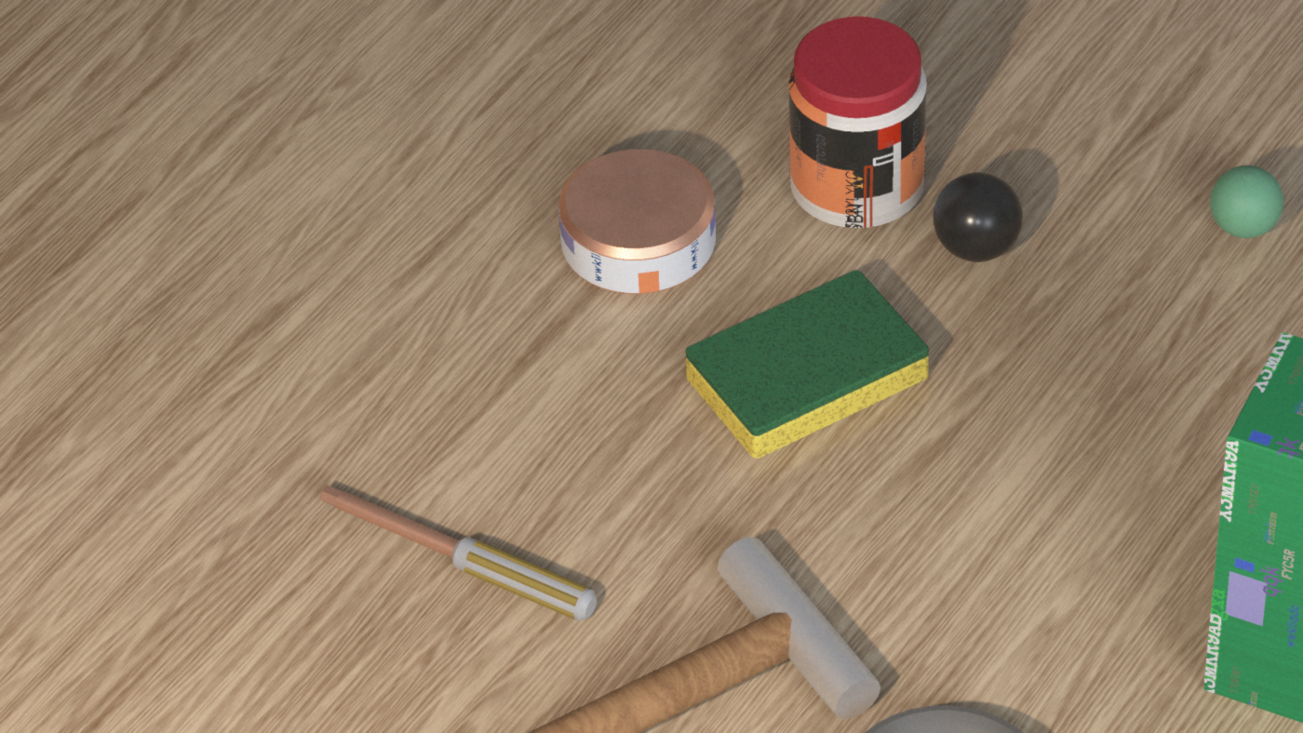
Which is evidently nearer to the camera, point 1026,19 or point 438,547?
point 438,547

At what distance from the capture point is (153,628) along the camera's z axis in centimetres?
224.8

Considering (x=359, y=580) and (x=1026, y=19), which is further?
(x=1026, y=19)

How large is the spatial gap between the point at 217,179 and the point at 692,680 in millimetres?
467

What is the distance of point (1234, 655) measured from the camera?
2.168 metres

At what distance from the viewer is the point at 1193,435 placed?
7.593ft

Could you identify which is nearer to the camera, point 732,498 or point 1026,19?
point 732,498

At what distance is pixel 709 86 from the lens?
8.229ft

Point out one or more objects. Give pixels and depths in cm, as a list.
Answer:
- screwdriver (478,559): 225.0 cm
- can (637,221): 238.6 cm

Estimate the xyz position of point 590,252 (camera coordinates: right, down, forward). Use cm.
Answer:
(-3.3, -6.1, 238.0)

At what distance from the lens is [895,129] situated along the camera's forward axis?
2372mm

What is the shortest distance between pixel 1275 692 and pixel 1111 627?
0.317ft

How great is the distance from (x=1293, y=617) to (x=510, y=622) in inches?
15.66

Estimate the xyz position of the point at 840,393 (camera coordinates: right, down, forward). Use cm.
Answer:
(9.9, 1.4, 231.3)

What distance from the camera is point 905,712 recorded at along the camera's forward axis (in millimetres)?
2168

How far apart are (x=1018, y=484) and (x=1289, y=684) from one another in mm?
202

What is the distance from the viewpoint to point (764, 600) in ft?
7.274

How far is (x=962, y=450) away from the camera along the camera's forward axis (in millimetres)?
2312
